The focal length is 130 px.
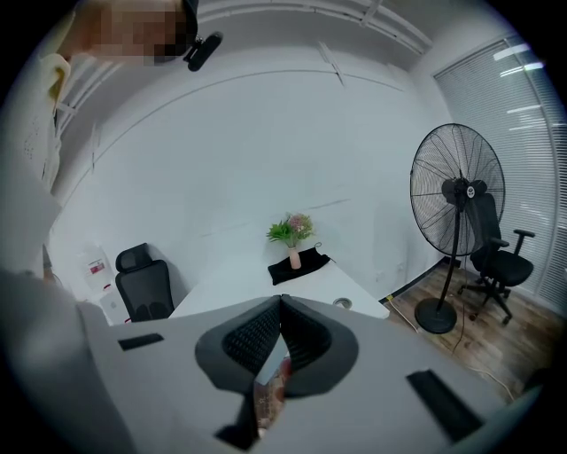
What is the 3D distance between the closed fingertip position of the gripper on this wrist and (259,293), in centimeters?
54.2

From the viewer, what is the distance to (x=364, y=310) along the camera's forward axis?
34.1 cm

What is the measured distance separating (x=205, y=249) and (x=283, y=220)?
1.746 feet

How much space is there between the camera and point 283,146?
737 mm

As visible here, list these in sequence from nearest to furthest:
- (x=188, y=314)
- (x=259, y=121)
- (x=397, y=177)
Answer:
(x=188, y=314)
(x=259, y=121)
(x=397, y=177)

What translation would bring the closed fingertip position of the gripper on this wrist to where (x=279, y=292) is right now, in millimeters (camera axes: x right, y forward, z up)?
(-12, 455, -233)

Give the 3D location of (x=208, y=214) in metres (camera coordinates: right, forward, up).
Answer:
(-0.459, 0.750, 0.085)

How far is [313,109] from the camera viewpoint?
0.711 m

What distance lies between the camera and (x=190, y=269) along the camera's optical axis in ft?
2.568

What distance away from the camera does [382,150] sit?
803 millimetres

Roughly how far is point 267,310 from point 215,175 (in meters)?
0.835

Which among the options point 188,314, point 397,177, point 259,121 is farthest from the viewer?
point 397,177

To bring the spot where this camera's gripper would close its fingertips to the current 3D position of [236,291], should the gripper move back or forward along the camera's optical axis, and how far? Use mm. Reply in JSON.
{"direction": "forward", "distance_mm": 521}

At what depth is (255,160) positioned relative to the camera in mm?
733

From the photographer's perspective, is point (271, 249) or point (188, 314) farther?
point (271, 249)

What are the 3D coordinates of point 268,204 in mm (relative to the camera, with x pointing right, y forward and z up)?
(-89, 783, 141)

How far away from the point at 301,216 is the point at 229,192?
448 millimetres

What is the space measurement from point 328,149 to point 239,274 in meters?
0.990

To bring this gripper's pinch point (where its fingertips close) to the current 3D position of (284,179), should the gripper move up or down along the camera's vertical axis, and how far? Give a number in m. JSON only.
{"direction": "up", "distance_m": 0.343}

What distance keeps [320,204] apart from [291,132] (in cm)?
49.1

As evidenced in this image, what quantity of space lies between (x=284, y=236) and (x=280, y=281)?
0.232 metres

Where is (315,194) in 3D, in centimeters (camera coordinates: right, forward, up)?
(19.9, 80.5, 20.8)

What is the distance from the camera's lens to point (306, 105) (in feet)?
2.300

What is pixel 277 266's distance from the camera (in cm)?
77.5

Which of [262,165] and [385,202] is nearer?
[262,165]

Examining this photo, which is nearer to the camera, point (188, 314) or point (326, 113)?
point (188, 314)

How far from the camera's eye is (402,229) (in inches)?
36.45
